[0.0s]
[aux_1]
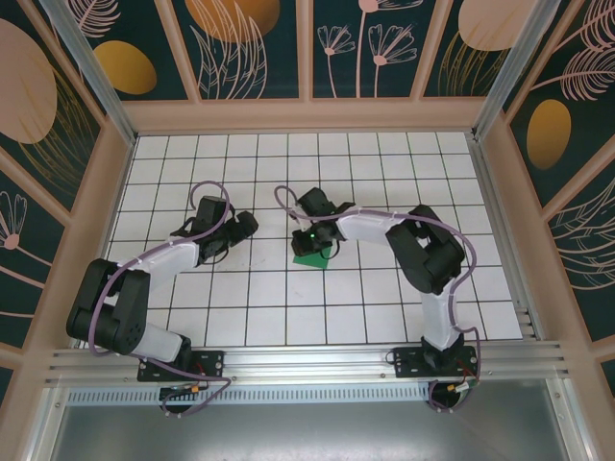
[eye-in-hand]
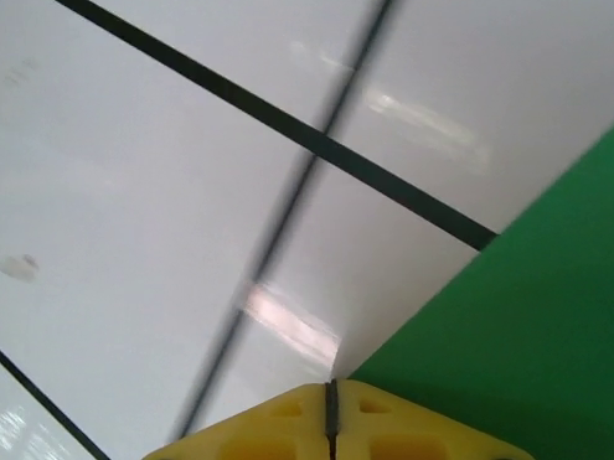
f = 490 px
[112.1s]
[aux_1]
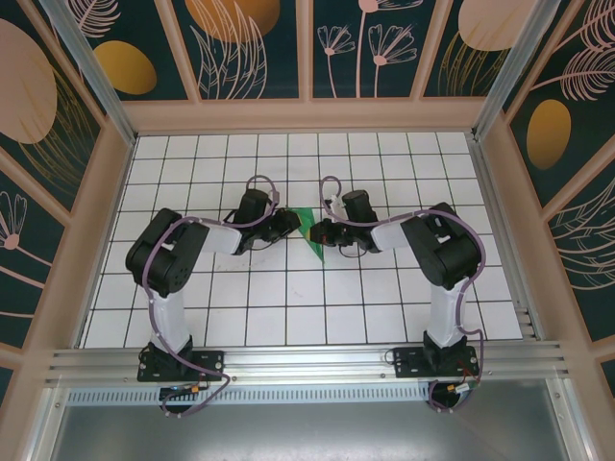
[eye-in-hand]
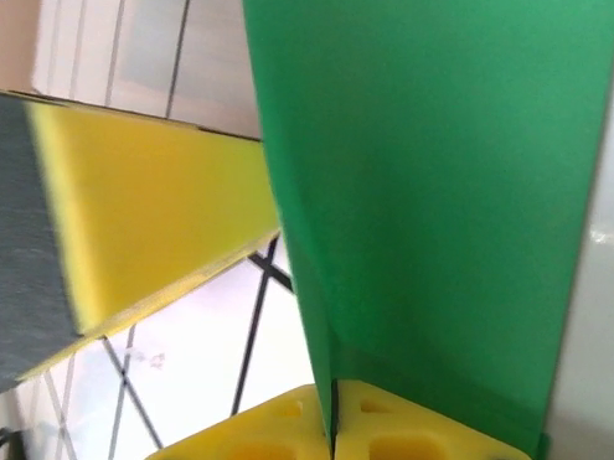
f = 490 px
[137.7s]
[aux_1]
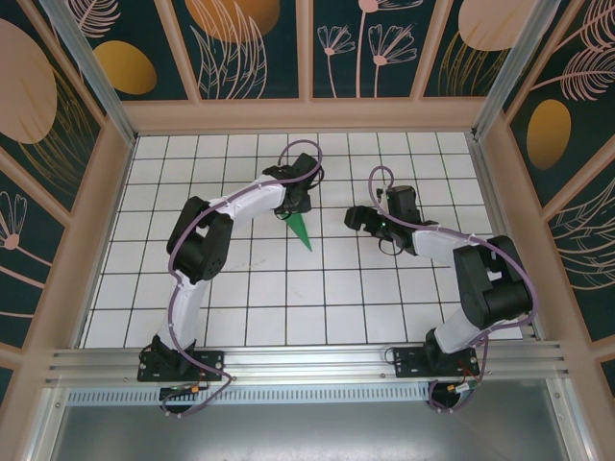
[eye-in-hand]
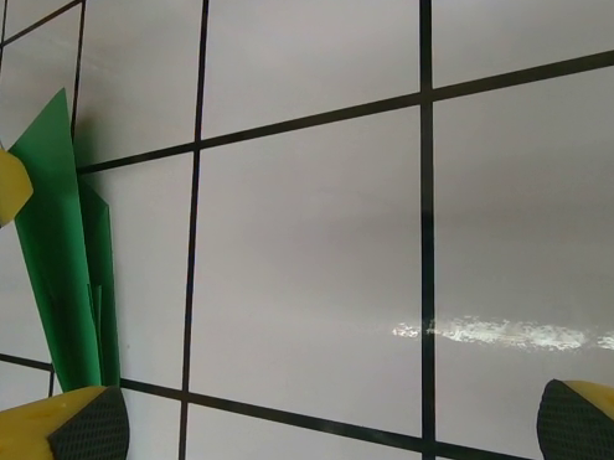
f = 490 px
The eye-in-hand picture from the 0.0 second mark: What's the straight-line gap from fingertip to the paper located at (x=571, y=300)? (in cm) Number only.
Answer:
4.7
